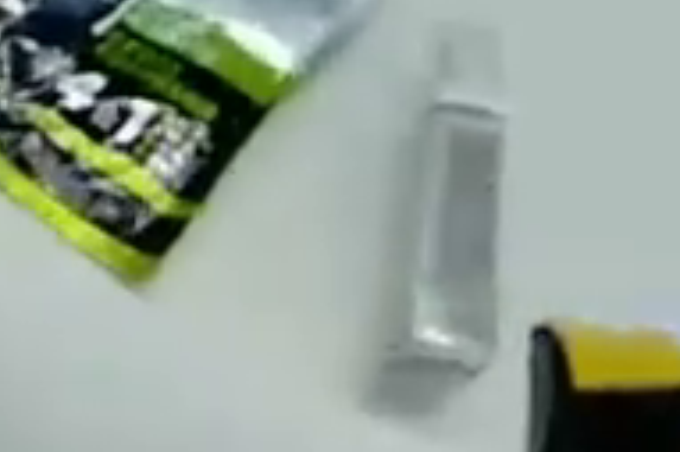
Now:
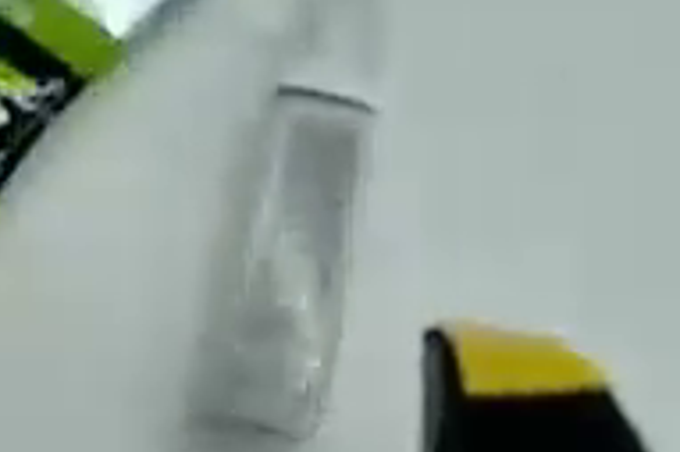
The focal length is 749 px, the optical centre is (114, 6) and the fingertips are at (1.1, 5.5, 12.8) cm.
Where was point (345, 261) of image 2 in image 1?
[503, 236]
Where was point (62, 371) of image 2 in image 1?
[268, 342]
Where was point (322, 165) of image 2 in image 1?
[477, 163]
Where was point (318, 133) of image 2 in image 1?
[468, 142]
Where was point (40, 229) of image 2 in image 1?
[238, 229]
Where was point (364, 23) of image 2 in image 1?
[490, 56]
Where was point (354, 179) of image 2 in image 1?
[502, 173]
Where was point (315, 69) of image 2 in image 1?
[460, 90]
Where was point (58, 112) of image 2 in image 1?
[245, 134]
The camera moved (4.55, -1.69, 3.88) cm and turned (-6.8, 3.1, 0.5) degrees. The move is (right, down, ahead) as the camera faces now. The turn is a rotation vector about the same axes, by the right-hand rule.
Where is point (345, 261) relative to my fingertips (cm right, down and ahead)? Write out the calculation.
Match in image 1: (503, 236)
Lens distortion: too large to triangulate
Estimated depth ≈ 15.2 cm
Right of the camera ≈ 5.1 cm
Down from the camera ≈ 5.6 cm
Offset = (right, down, depth) − fingertips = (5.1, 5.6, 15.2) − (1.1, 5.5, 12.8) = (4.0, 0.1, 2.4) cm
Is that point where the fingertips would close? no
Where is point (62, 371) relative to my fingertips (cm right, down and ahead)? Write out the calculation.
Match in image 1: (268, 342)
Lens distortion: too large to triangulate
Estimated depth ≈ 16.2 cm
Right of the camera ≈ -1.2 cm
Down from the camera ≈ 8.6 cm
Offset = (right, down, depth) − fingertips = (-1.2, 8.6, 16.2) − (1.1, 5.5, 12.8) = (-2.3, 3.1, 3.4) cm
Is that point where the fingertips would close? no
